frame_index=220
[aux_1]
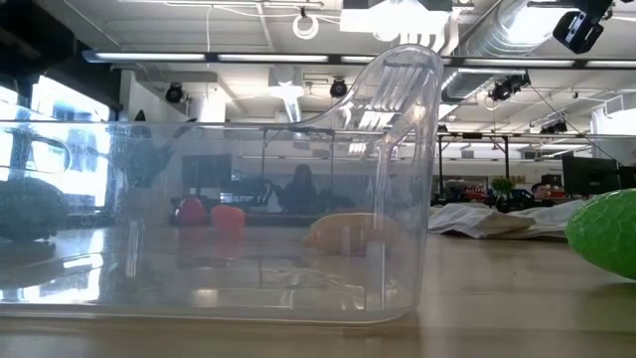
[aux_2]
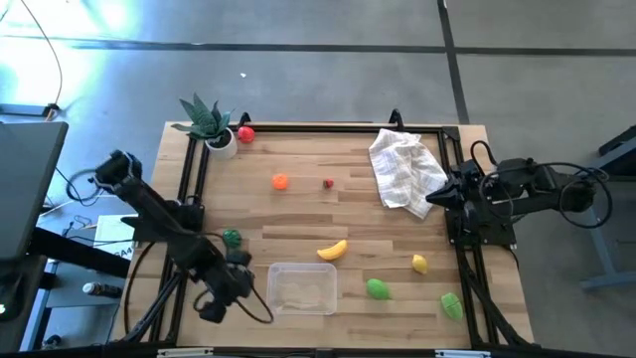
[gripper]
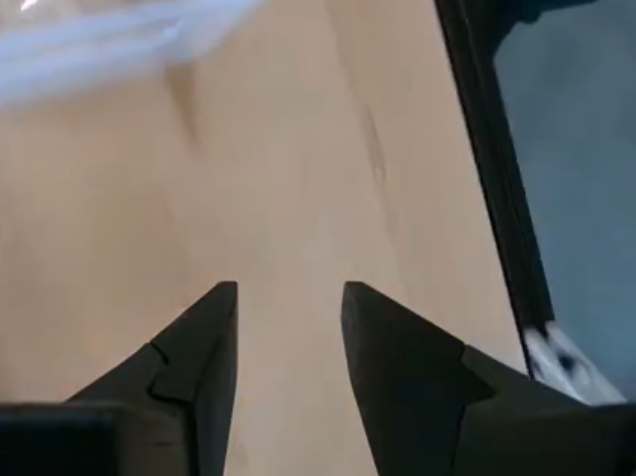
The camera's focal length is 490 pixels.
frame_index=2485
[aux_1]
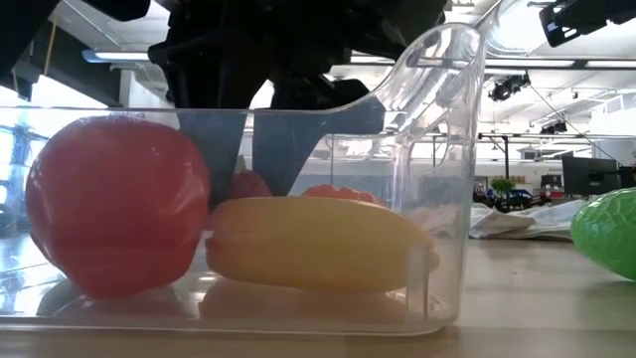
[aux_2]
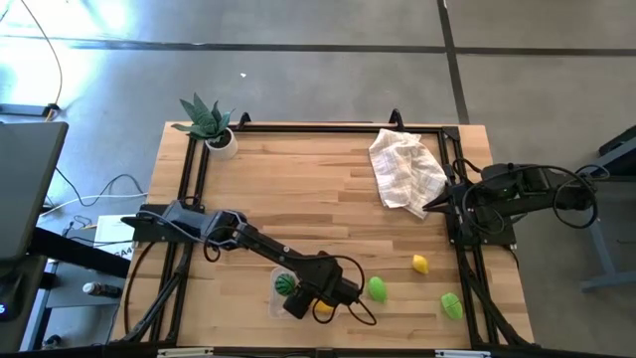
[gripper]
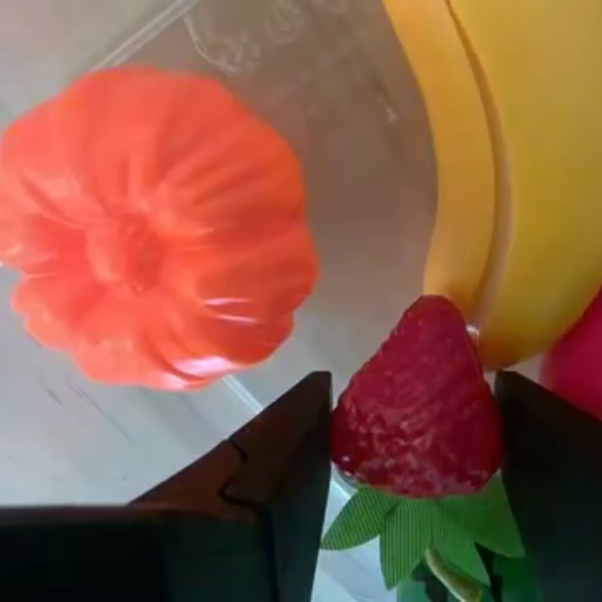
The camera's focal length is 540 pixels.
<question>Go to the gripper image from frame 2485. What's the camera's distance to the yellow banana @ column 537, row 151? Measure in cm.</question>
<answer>7.4 centimeters</answer>
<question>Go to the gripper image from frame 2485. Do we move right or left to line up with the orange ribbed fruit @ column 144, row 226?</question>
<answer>Left</answer>
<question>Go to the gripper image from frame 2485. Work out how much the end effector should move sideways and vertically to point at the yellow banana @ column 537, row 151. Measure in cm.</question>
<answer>1.2 centimeters to the right, 5.0 centimeters up</answer>
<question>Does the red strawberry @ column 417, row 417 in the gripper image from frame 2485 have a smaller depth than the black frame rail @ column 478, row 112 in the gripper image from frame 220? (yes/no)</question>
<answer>Yes</answer>
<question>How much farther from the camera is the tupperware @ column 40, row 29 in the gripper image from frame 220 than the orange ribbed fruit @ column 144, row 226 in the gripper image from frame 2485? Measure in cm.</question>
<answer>10.1 centimeters</answer>
